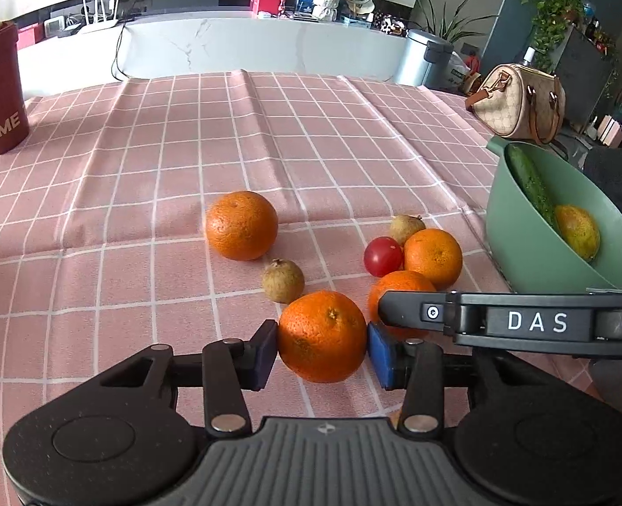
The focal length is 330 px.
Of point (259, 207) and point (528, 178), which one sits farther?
point (528, 178)

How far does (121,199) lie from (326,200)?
0.552ft

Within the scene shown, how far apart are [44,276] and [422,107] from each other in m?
0.533

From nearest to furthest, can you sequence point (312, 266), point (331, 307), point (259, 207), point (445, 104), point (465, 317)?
point (465, 317) → point (331, 307) → point (259, 207) → point (312, 266) → point (445, 104)

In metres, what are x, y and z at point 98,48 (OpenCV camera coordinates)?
(-0.983, -0.922, 1.039)

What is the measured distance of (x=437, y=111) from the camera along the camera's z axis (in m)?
0.472

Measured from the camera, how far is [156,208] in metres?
0.229

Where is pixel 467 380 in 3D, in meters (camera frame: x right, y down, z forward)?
(0.045, 0.038, 0.083)

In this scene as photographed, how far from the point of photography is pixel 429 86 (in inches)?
55.12

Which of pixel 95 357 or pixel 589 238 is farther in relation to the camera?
pixel 589 238

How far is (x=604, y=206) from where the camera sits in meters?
0.250

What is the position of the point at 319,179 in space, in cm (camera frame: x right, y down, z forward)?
(0.7, -6.5, 28.4)

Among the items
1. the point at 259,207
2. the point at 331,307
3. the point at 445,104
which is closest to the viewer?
the point at 331,307

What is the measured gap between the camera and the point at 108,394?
63 mm

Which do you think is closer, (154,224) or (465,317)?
(465,317)

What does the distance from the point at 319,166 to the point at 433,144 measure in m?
0.178

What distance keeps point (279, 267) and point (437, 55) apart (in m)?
1.567

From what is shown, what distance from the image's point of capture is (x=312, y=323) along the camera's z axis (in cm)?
13.0

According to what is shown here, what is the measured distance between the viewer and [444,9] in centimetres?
157.7

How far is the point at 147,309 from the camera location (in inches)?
7.00

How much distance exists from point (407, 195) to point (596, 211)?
0.228m

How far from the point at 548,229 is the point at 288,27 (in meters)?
1.587

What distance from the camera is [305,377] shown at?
134 millimetres
